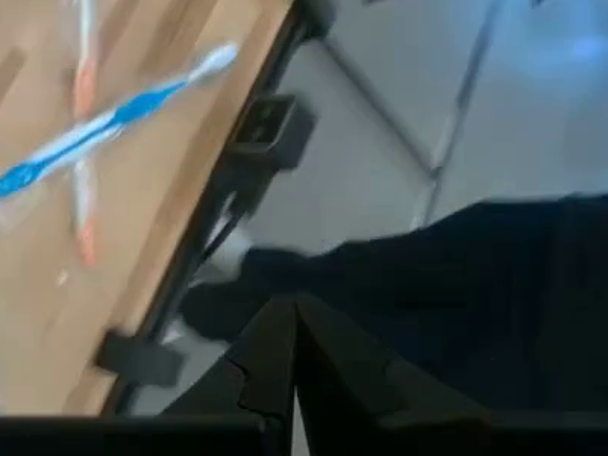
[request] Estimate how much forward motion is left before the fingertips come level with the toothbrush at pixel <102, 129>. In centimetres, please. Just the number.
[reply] 17.4
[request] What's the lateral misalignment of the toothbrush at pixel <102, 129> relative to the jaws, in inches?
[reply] 3.7 left
